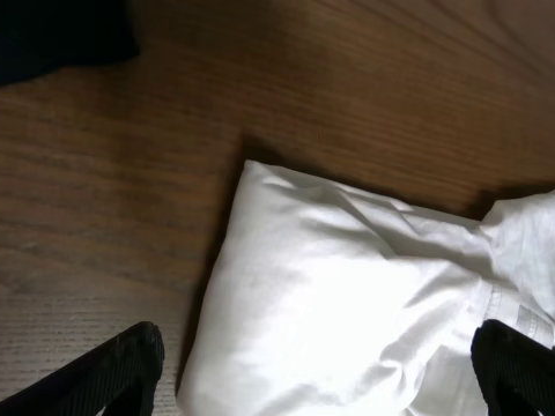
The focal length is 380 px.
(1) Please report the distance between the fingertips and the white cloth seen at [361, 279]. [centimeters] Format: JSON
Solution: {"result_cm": 12.4}
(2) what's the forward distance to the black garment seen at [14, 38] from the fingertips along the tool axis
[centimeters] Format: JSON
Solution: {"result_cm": 10.8}
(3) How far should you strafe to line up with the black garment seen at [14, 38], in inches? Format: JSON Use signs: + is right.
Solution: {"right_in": -5.3}
